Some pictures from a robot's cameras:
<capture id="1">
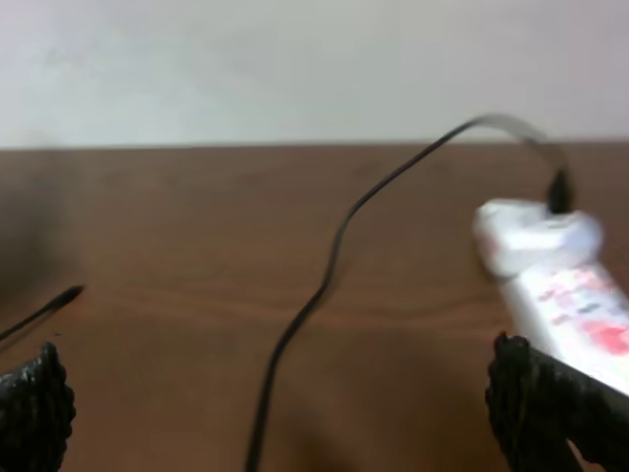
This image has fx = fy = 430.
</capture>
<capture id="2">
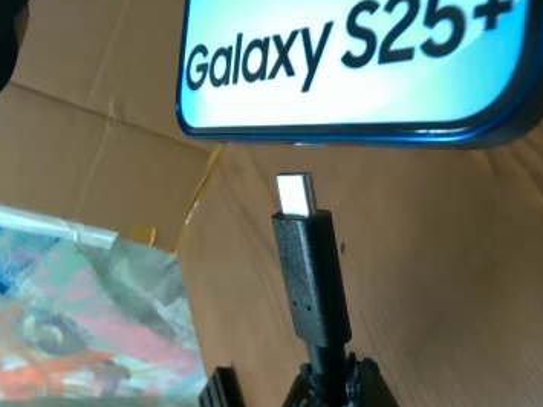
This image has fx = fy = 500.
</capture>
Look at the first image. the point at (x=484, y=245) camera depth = 346 mm
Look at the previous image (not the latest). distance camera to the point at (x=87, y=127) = 610 mm
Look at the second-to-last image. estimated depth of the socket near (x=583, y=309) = 291 mm
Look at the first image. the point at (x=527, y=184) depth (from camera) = 483 mm
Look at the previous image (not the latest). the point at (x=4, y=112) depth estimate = 602 mm
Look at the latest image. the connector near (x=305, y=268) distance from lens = 87 mm
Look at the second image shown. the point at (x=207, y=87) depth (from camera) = 96 mm
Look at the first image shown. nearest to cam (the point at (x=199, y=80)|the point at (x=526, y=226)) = the point at (x=526, y=226)
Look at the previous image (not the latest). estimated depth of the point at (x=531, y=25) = 514 mm
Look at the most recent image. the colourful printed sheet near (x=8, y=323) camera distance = 953 mm
